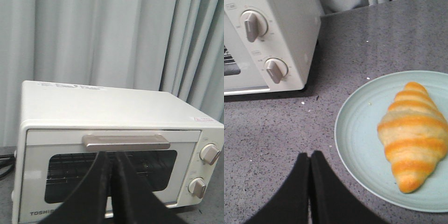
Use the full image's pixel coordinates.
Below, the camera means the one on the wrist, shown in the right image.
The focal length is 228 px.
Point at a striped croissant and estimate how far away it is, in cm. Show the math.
Location: (414, 134)
Edges: (390, 105), (433, 171)
Size in the image = √((433 - 390)² + (171 - 105)²) = 79 px
True size ≈ 9.3 cm
Depth = focal length · true size / size in the image = 228 · 9.3 / 79 = 26.8 cm
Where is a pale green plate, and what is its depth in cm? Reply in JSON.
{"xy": [356, 140], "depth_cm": 31.7}
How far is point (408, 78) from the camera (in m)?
0.346
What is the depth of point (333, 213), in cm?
6.5
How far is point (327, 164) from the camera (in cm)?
9.9
